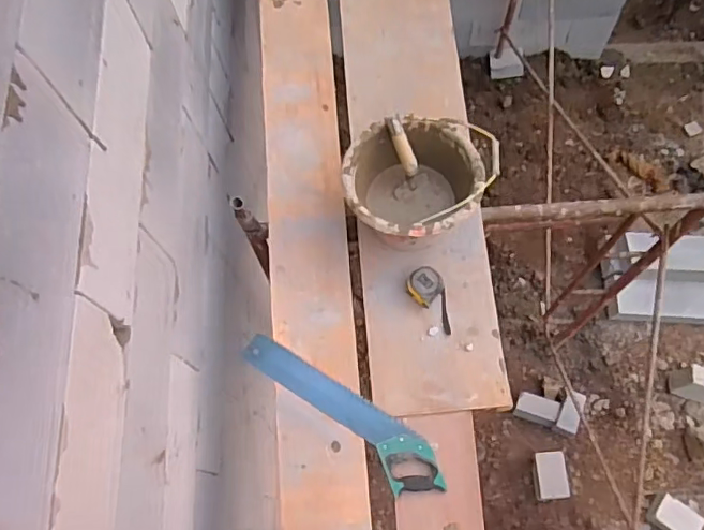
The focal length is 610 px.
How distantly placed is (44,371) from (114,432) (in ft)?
0.713

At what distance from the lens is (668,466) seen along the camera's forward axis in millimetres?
2287

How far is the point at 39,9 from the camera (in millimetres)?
849

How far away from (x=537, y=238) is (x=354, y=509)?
6.556 ft

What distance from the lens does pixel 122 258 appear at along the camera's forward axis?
1043 mm

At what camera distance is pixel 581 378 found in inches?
101.65

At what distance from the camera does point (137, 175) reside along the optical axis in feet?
3.721

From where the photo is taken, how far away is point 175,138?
1.338m

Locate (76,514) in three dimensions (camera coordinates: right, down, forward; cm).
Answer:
(-36.6, 33.6, 82.3)

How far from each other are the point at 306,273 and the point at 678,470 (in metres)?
1.887

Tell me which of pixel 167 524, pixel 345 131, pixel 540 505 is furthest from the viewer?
pixel 540 505

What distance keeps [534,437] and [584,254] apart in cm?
89.0

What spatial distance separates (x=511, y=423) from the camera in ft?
8.321

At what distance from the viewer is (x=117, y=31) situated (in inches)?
42.99

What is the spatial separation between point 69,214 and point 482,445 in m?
2.051

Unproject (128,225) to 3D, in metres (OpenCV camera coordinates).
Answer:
(-0.373, -0.062, 1.072)

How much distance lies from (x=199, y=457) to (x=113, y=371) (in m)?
0.439

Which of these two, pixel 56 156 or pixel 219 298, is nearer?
pixel 56 156

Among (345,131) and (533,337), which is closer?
(345,131)

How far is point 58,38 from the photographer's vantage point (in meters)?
0.896

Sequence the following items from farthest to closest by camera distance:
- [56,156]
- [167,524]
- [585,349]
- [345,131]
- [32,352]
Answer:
[585,349]
[345,131]
[167,524]
[56,156]
[32,352]

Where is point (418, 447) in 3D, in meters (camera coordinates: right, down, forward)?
(0.135, 0.368, 1.182)

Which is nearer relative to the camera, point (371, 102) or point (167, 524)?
point (167, 524)
